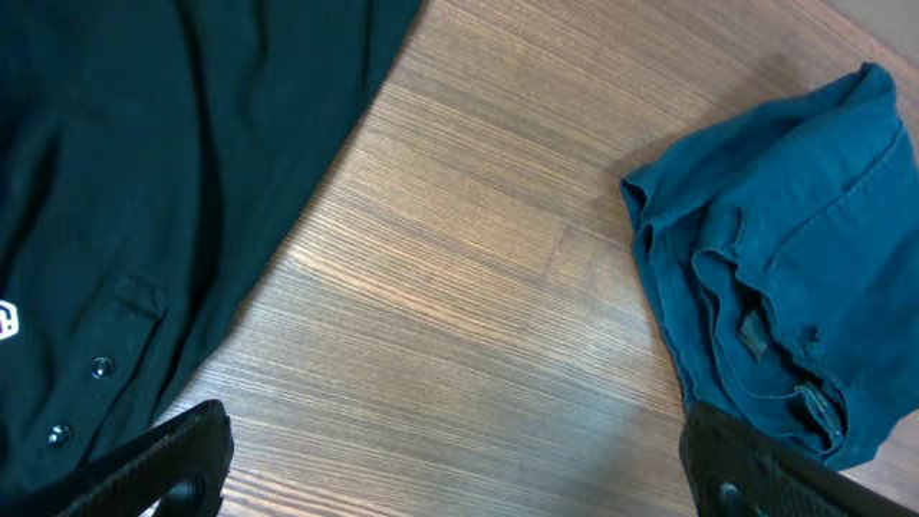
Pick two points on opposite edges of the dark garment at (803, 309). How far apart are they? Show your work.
Physical span ≈ 28.0 cm
Edge pixels: (748, 114), (848, 466)
Apparent span = √((848 - 748)² + (466 - 114)²) = 366 px
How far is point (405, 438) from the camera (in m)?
0.300
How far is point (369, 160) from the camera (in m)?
0.298
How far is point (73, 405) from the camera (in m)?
0.245
